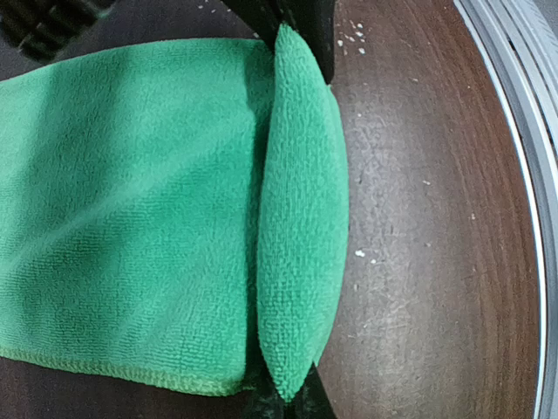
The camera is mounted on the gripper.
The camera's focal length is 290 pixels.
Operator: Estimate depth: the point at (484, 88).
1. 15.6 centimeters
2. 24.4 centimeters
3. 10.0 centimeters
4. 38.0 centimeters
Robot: 1
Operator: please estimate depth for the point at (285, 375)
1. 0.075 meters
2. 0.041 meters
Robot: 1
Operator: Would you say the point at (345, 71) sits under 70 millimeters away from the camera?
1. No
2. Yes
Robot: 1
